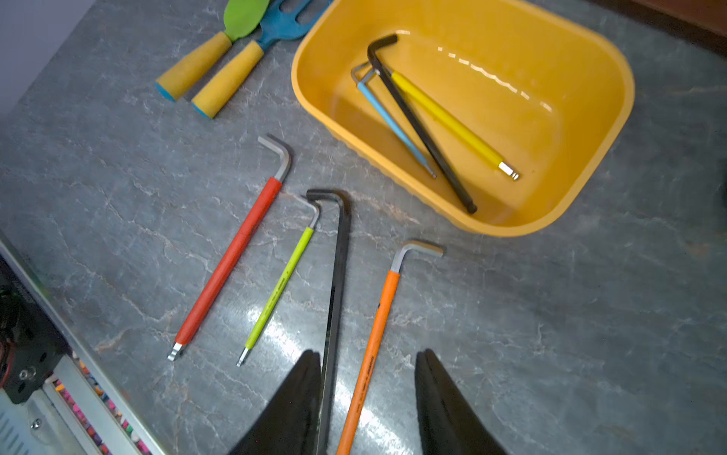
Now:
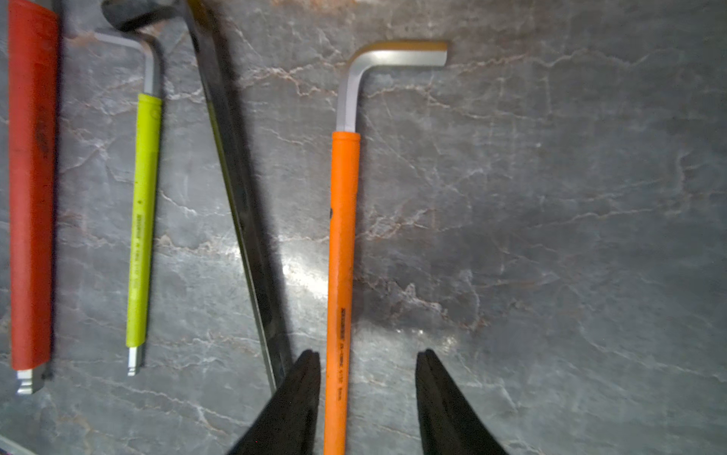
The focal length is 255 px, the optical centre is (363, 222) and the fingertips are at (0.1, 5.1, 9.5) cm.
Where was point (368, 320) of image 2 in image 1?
[381, 369]
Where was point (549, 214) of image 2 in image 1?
[480, 336]
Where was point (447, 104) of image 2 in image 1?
[440, 272]
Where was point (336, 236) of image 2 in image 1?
[379, 315]
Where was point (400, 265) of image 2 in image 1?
[405, 342]
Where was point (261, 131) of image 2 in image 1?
[354, 257]
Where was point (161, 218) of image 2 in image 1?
[290, 282]
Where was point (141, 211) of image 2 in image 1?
[285, 276]
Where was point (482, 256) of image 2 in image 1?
[447, 349]
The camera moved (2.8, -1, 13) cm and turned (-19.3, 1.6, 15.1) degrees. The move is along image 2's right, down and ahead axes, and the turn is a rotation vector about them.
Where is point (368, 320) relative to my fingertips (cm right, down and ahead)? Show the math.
Same point in image 1: (381, 369)
Lens distortion: small, but non-square pixels can throw off triangulation
Estimated depth ≈ 12.2 cm
Right of the camera ≈ 0.2 cm
Down from the camera ≈ 4.3 cm
Offset = (right, down, depth) − fingertips = (0.2, 4.3, 12.2) − (0.1, 5.1, 9.5) = (0.1, -0.8, 2.7) cm
Is that point where the fingertips would close? no
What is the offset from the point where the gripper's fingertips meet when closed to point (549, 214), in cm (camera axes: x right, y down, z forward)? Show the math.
Same point in image 1: (480, 336)
Lens distortion: small
Without the rotation = (480, 336) rotated by (19.3, -1.6, -15.1) degrees = (477, 214)
Shift in x = 477 − 549 = -72 px
Pixels from centre = 477 − 363 = 114 px
Depth = (focal length × move right − pixels from centre × move ahead) ÷ shift = (255 × 2.8 − 114 × 13) ÷ (-72) = (714 − 1482) ÷ (-72) = -768 ÷ (-72) = 10.7 cm
Right of the camera = (x − centre x) × depth ÷ focal length = (549 − 363) × 10.7 ÷ 255 = 7.8 cm
Down from the camera = (y − centre y) × depth ÷ focal length = (214 − 222) × 10.7 ÷ 255 = -0.3 cm
Offset = (right, down, depth) − fingertips = (7.8, -0.3, 10.7) − (0.1, 5.1, 9.5) = (7.7, -5.4, 1.2) cm
Is that point where the fingertips would close? no
